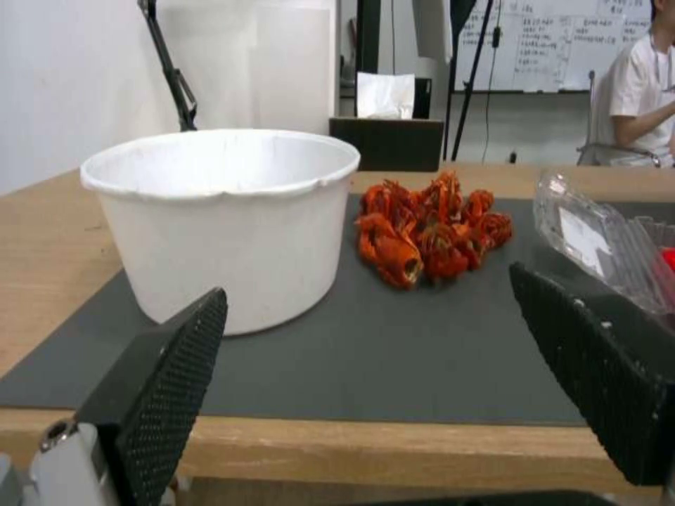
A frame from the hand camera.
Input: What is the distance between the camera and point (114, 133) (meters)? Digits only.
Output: 0.716
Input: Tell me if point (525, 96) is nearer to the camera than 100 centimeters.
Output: No
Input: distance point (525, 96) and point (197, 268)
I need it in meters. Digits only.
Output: 2.921
